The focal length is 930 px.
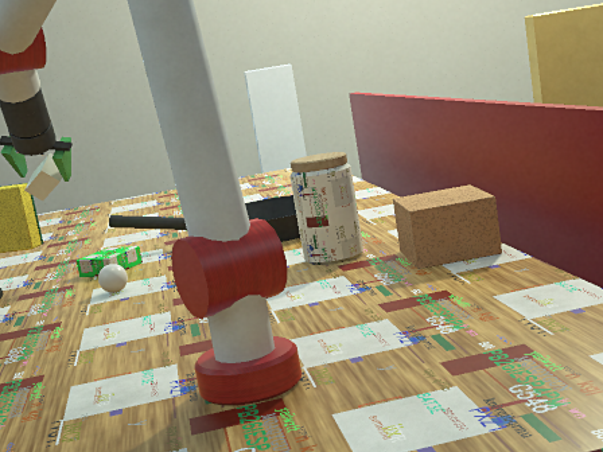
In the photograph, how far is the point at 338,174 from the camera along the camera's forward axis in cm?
131.8

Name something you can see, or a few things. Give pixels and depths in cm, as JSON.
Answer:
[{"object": "ball", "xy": [112, 279], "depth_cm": 137.2}, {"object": "block", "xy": [43, 179], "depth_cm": 130.1}, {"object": "sponge", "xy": [12, 218], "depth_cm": 143.1}]

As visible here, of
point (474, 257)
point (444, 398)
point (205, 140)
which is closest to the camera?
point (444, 398)

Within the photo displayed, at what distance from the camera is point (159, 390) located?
3.027 feet

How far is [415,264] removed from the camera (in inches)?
48.87

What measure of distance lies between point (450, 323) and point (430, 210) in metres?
0.27

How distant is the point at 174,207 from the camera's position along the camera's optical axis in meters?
2.18

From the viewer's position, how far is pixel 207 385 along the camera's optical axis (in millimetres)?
852

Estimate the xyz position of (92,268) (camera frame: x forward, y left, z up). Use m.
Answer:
(1.536, 0.342, -0.070)

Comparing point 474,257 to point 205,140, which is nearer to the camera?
point 205,140

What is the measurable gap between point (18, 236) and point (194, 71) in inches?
27.73

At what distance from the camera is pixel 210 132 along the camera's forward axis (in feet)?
2.75

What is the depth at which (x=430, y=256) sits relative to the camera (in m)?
1.23

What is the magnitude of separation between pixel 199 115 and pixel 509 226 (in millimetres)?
841

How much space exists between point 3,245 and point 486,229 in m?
0.73

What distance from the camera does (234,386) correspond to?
838 millimetres

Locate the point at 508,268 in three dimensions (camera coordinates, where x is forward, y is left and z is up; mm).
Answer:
(1156, -258, -53)

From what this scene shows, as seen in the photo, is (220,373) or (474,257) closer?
(220,373)
